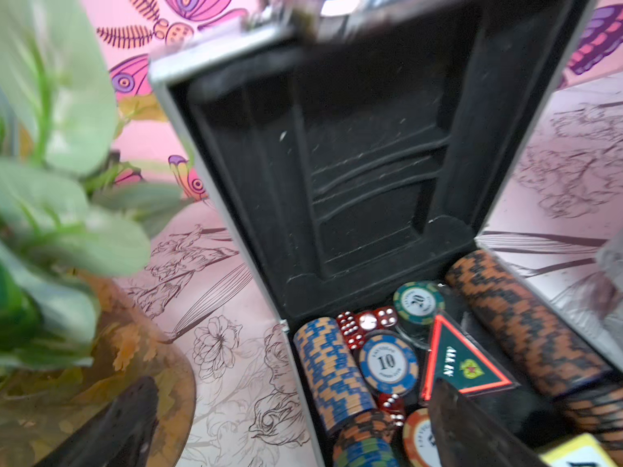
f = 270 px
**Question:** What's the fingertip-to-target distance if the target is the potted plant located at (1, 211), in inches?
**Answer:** Approx. 3.7in

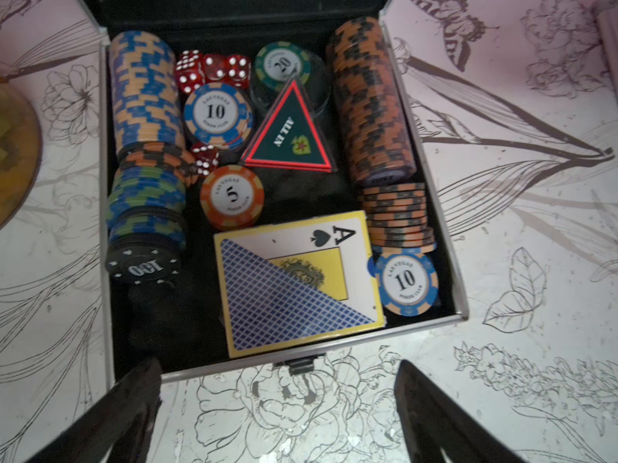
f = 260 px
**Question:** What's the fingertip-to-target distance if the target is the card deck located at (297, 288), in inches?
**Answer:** Approx. 2.2in

